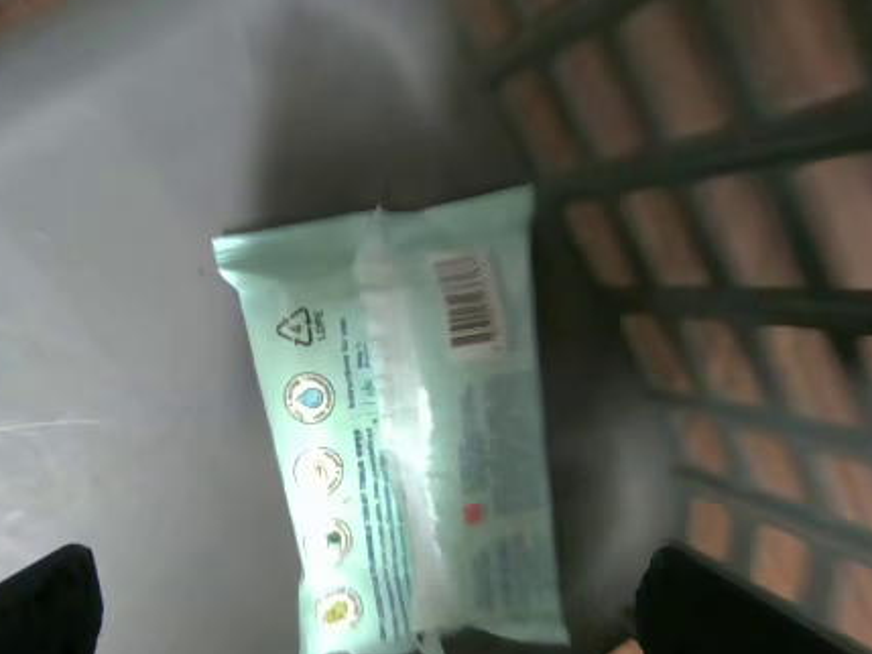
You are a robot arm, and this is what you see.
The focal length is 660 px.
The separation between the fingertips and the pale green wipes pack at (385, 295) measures 9 cm.
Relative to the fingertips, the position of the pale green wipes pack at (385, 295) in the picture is higher.
